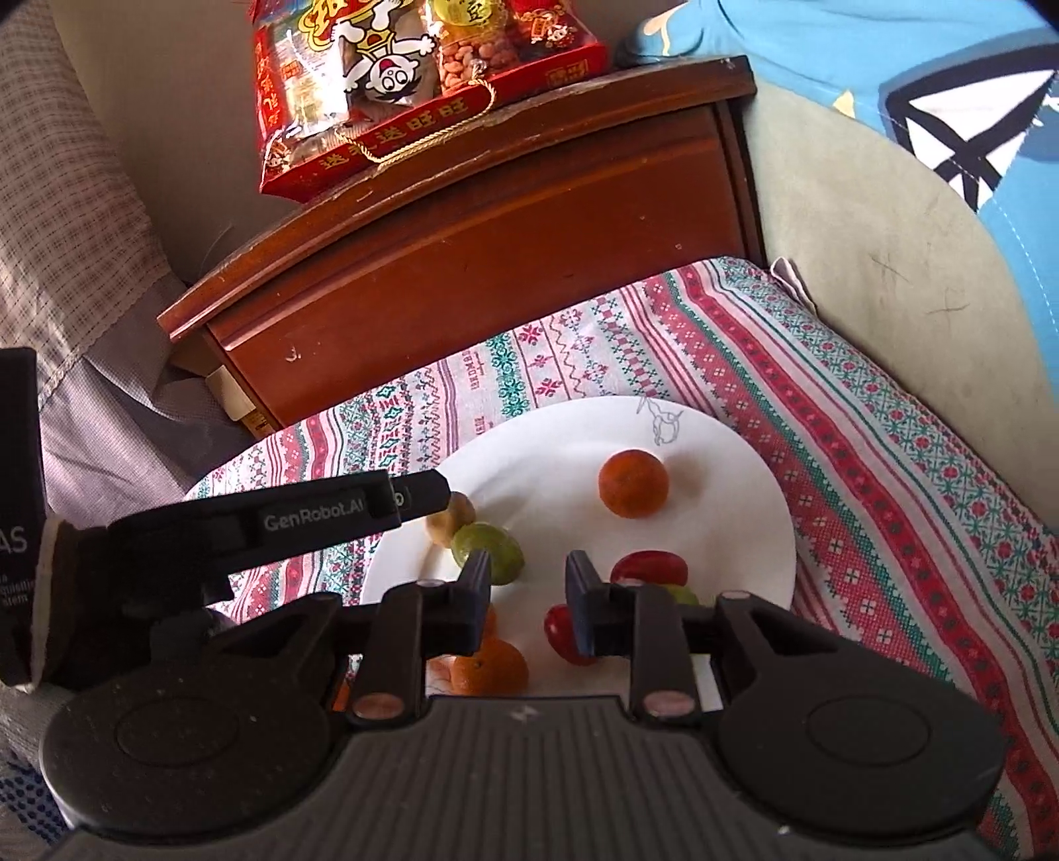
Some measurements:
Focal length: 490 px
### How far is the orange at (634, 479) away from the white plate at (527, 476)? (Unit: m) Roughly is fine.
About 0.07 metres.

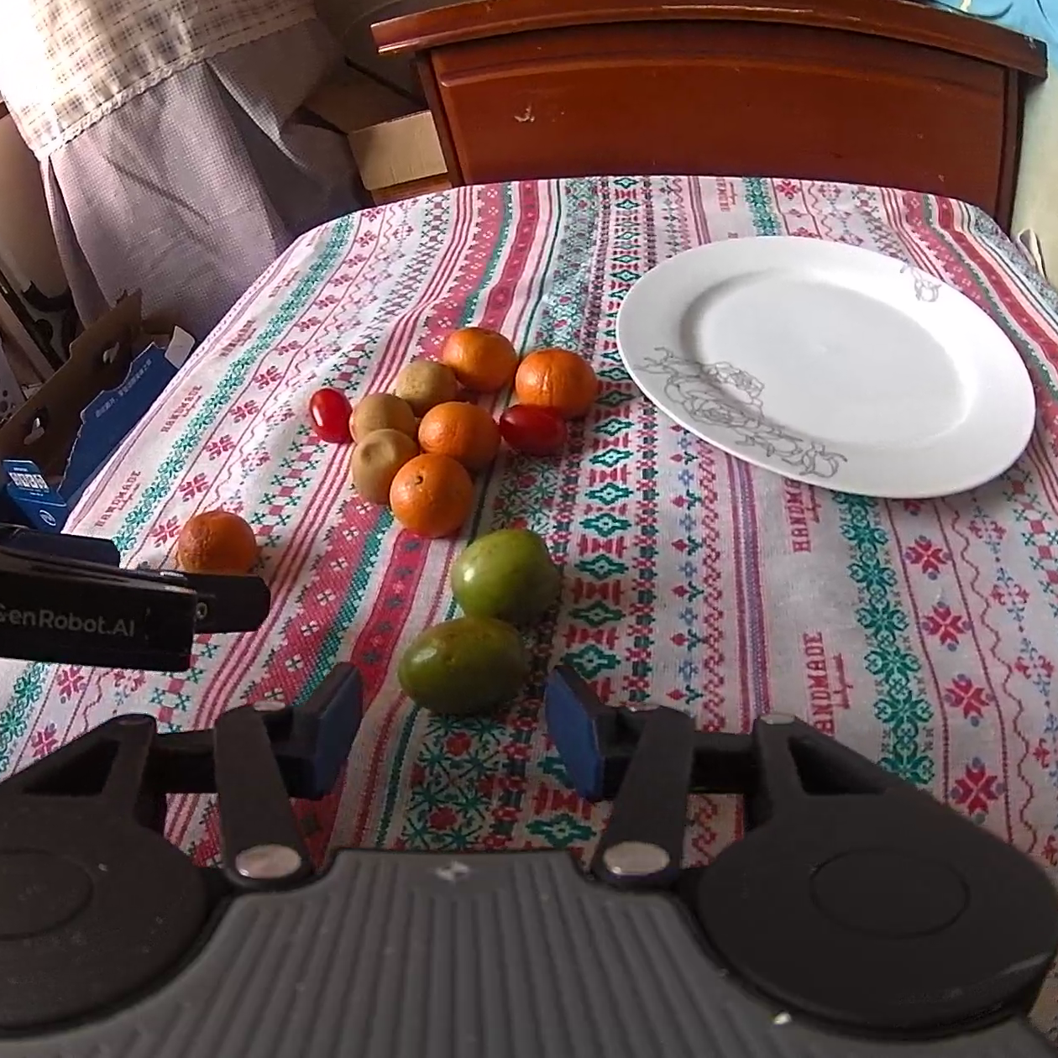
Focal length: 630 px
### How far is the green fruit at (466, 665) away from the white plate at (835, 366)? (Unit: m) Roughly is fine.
About 0.21 metres.

